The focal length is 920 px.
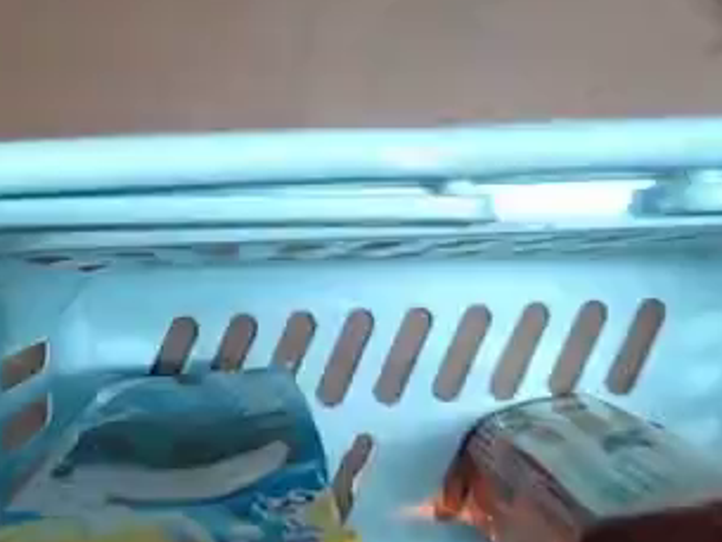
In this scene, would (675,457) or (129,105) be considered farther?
(129,105)

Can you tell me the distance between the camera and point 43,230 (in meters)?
0.162

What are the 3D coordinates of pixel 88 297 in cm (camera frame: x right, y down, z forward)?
(-9.9, 0.9, 32.4)

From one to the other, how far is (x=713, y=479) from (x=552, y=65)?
16.7cm

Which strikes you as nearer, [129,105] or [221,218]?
[221,218]

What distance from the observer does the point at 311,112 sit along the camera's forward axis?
33.9 cm

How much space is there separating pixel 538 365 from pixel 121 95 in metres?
0.184

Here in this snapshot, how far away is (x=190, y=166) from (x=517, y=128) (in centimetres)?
5.8

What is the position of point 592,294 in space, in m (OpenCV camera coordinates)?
(0.084, 0.009, 0.356)

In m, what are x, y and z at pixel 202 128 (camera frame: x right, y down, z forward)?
(-0.059, -0.052, 0.334)

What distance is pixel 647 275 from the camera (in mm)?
357

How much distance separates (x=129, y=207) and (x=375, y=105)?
19.6cm

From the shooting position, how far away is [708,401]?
1.196 ft

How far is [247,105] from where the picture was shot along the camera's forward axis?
33.6 centimetres

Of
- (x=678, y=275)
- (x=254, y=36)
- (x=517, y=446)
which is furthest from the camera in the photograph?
(x=678, y=275)

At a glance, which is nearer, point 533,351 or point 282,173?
point 282,173

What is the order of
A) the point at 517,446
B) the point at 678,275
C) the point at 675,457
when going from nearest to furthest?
the point at 675,457, the point at 517,446, the point at 678,275

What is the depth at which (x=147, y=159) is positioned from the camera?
0.156 metres

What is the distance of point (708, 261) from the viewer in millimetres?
356

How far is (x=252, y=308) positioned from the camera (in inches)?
13.24

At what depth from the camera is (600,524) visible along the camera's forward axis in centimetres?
23.9

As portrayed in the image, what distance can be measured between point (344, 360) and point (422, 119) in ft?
0.306
